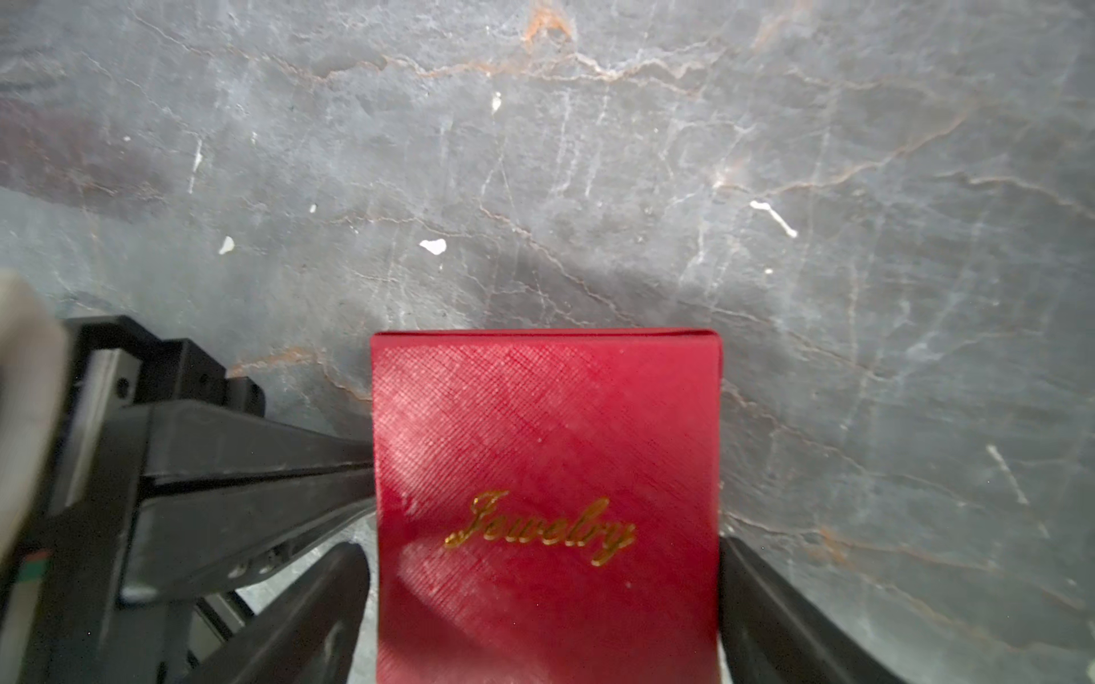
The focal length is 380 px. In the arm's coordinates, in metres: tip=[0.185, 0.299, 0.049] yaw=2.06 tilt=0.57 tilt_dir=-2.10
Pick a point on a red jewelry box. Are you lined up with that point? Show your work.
Red jewelry box: pixel (545, 451)
Where the gripper would land: (538, 558)
Error right in the picture ≈ 0.004 m
Error up in the picture ≈ 0.026 m
Picture right, in the arm's axes = (cos(yaw), sin(yaw)) = (cos(2.06), sin(2.06)) = (-0.470, 0.883)
Picture up, in the arm's axes = (-sin(yaw), cos(yaw)) = (-0.883, -0.470)
Move = error right × picture right + error up × picture up = 0.004 × (-0.470, 0.883) + 0.026 × (-0.883, -0.470) = (-0.025, -0.009) m
Target = tip + move = (0.185, 0.299) + (-0.025, -0.009) = (0.160, 0.290) m
Distance to move = √((-0.025)² + (-0.009)²) = 0.027 m
Lined up (within 0.02 m)? 0.027 ≥ 0.02, so no
